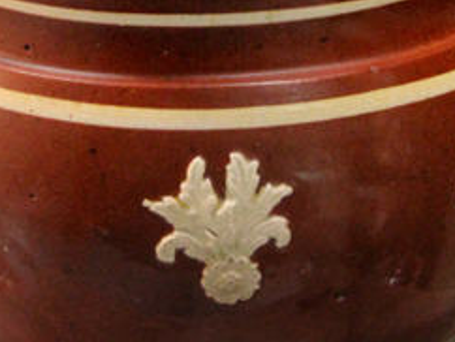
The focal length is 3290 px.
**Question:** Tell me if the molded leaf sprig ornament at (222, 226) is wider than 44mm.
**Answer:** nope

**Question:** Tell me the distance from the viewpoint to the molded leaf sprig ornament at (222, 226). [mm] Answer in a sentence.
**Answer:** Measured from the camera, the molded leaf sprig ornament at (222, 226) is 622mm away.

